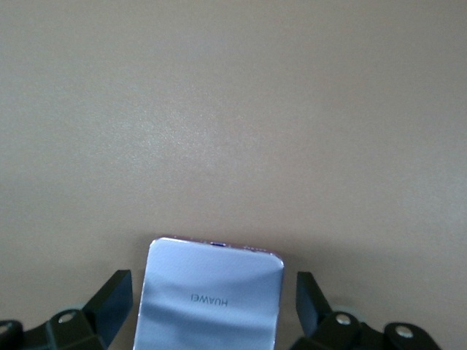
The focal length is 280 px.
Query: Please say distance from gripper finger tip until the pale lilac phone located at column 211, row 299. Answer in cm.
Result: 1.6 cm
